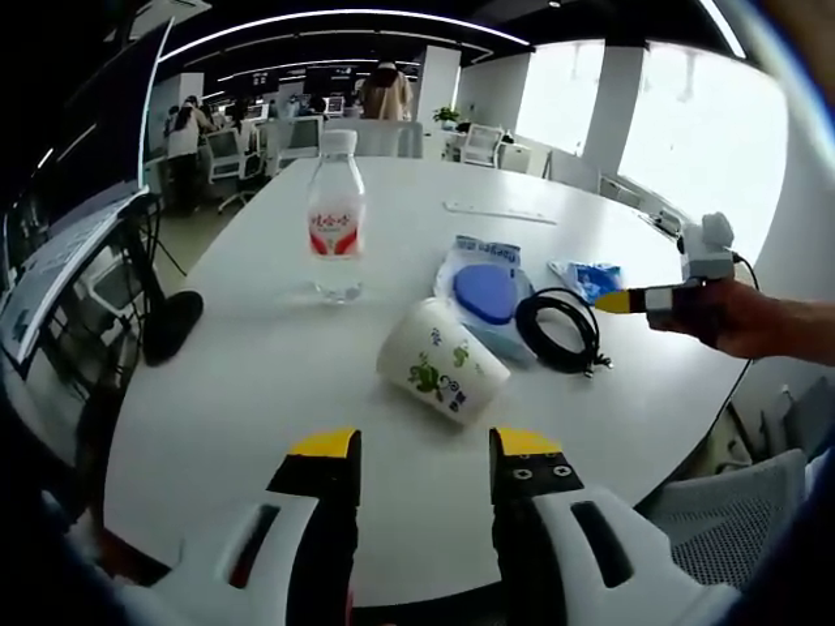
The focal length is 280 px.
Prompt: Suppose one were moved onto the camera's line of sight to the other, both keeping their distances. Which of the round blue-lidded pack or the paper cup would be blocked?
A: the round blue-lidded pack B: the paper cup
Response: A: the round blue-lidded pack

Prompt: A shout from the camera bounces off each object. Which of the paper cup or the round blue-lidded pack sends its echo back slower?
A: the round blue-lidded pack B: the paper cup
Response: A: the round blue-lidded pack

